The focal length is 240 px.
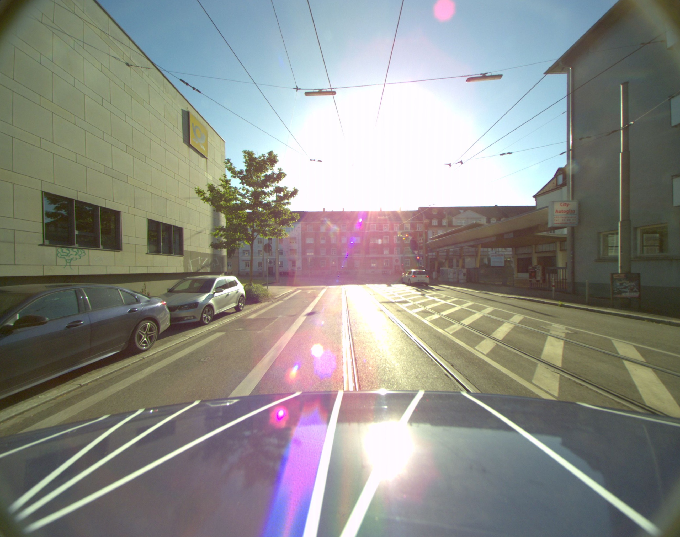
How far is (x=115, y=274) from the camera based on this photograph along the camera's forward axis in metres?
9.67

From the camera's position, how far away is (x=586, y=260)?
38.9 feet

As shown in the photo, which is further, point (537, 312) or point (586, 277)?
point (586, 277)

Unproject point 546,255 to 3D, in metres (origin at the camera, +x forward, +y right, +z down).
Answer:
(28.18, 24.17, -1.83)

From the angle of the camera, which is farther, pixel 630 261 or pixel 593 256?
pixel 593 256

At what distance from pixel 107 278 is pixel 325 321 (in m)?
9.10

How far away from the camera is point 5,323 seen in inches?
117

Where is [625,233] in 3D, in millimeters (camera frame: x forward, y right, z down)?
(8475, 10090, -1342)

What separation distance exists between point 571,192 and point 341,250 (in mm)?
57022

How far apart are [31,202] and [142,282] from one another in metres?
4.79

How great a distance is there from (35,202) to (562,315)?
17617 millimetres

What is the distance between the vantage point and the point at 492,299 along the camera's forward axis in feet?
43.0

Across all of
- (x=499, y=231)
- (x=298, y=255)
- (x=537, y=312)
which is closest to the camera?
(x=537, y=312)

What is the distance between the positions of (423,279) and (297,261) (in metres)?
51.2

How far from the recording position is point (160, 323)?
17.5ft

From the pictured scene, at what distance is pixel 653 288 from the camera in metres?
9.33

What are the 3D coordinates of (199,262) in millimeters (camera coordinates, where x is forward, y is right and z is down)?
(15374, -9124, -547)

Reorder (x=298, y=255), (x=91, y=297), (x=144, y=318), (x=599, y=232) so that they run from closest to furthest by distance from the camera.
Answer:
(x=91, y=297), (x=144, y=318), (x=599, y=232), (x=298, y=255)

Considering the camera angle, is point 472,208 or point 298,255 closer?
point 298,255

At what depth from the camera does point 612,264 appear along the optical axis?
1072 centimetres

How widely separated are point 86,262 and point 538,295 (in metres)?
20.5

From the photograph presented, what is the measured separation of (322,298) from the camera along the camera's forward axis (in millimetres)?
13953

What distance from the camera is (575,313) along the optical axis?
29.3ft
